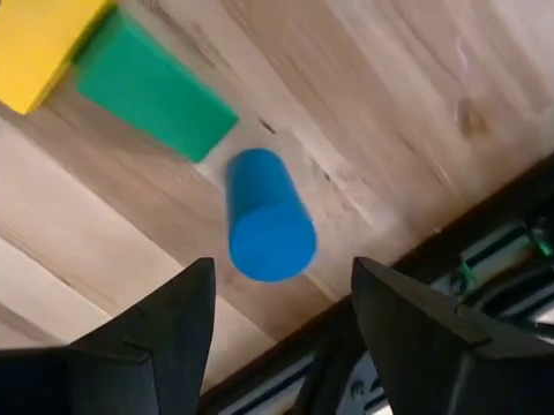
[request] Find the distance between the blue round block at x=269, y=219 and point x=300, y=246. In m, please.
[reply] ~0.015 m
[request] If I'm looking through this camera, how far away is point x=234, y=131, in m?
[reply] ~0.172 m
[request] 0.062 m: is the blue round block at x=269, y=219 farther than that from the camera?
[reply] yes
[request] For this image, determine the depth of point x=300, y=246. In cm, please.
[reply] ~13.1 cm
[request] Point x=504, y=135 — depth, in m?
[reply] ~0.192 m
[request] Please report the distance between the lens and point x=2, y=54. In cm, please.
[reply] ~13.2 cm
